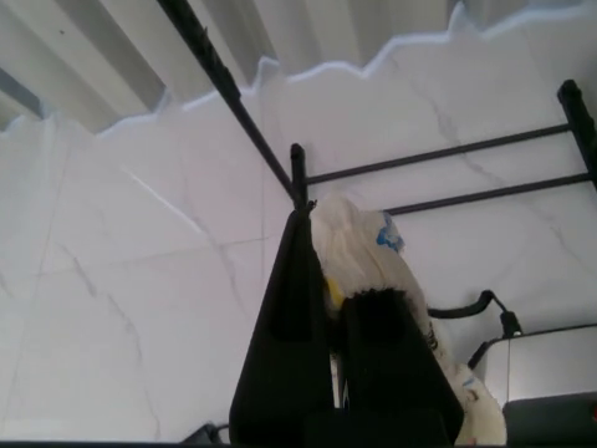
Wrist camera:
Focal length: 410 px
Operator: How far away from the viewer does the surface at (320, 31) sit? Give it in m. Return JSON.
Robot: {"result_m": 1.22}
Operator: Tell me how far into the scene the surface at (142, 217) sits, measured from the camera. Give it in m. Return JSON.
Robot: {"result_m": 1.27}
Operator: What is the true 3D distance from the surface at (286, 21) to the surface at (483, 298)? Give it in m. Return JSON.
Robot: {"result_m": 0.92}
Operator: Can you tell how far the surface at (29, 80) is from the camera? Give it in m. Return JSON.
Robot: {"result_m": 1.29}
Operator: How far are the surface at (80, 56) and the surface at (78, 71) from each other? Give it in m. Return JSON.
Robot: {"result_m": 0.07}
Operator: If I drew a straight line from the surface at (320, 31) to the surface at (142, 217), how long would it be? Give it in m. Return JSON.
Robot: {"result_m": 0.80}
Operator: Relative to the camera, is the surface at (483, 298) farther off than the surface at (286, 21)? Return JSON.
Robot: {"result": false}
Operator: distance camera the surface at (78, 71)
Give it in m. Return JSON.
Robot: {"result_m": 1.27}
